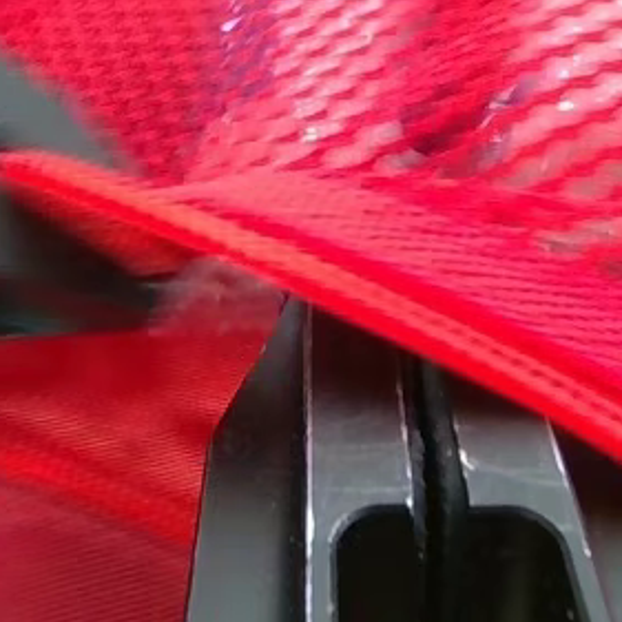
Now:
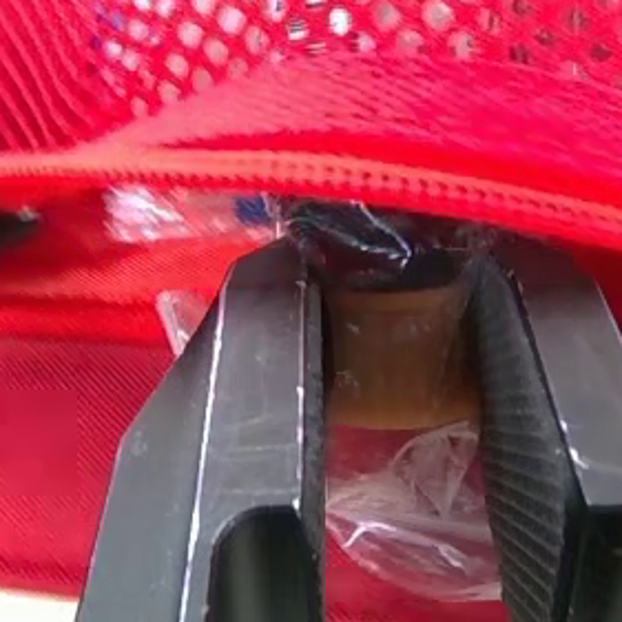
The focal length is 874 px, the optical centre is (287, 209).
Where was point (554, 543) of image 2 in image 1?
on the gripper
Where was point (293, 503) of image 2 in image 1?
on the gripper
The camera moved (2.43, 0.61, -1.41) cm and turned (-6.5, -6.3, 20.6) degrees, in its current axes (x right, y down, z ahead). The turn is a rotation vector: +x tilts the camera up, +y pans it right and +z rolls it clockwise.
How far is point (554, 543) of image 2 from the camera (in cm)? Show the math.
Same point in image 1: it moves with the camera, so can't triangulate
Estimated depth ~ 6.2 cm
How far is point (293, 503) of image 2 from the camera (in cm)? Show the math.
Same point in image 1: it moves with the camera, so can't triangulate
Estimated depth ~ 5.9 cm
